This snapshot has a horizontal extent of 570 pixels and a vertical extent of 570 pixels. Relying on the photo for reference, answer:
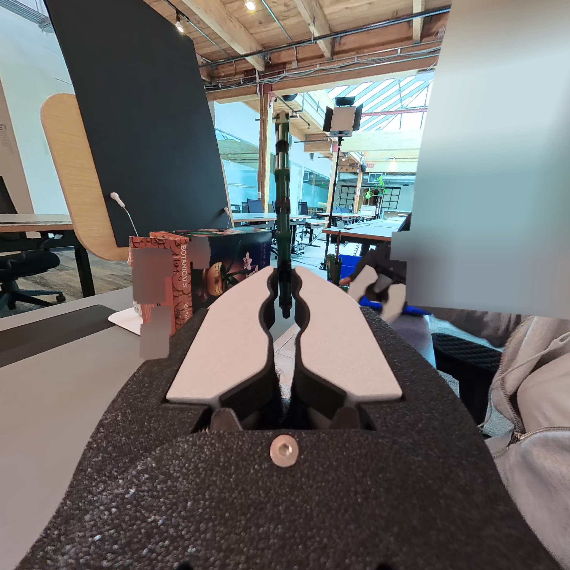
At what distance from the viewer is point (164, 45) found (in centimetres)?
47.0

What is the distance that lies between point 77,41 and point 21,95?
4.630 meters

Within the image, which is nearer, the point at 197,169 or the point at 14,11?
the point at 197,169

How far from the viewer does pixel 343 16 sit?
3.266 meters

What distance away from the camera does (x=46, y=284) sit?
2.457m

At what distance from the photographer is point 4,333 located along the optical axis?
0.417 m

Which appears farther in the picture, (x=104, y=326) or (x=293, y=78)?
(x=293, y=78)

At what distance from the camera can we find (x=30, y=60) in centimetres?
307.5

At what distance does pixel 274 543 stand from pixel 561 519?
0.923ft

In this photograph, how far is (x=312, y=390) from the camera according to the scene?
71 millimetres

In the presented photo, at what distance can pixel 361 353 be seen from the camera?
0.076 metres

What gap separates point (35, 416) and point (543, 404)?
534 millimetres

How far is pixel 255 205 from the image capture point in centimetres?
429.2

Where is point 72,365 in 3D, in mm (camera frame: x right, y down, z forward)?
(-313, 118, 352)

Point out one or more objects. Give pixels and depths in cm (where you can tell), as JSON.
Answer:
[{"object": "long dark green lego stem", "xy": [283, 197], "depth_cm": 12.3}, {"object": "grey table", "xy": [61, 385], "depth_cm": 31.3}, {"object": "dark lego set box", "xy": [237, 259], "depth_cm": 46.8}, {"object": "orange box", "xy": [182, 277]}, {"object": "blue tray", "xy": [351, 262]}]

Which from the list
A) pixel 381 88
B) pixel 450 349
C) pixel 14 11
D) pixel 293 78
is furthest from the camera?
pixel 381 88

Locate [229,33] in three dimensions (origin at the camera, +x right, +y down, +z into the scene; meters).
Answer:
(-0.801, -3.604, 3.422)

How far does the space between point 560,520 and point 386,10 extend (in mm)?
4927
